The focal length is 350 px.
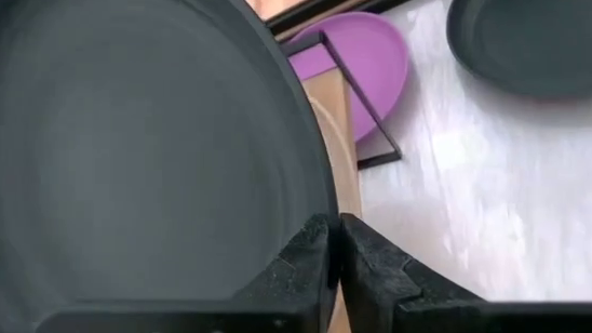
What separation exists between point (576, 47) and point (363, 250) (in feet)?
1.018

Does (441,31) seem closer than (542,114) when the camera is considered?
No

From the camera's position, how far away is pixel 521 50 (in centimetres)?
29.7

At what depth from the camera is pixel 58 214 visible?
145mm

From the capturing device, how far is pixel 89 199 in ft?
0.460

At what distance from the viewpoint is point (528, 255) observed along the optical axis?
9.75 inches

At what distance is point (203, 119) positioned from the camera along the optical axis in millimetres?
124

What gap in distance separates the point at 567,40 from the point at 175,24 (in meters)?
0.313

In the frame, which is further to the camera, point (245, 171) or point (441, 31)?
point (441, 31)

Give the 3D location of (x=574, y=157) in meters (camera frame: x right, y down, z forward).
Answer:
(0.208, -0.007, 0.255)

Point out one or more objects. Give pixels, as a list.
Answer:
- thin black frame bar [360,96]

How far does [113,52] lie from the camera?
0.128 m

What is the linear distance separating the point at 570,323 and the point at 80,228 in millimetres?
159

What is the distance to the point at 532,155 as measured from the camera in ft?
0.889

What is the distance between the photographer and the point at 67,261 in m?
0.145

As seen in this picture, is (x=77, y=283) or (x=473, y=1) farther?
(x=473, y=1)

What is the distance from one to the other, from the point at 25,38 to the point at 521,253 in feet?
1.029

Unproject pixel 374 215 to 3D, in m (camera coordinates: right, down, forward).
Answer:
(0.073, 0.046, 0.323)
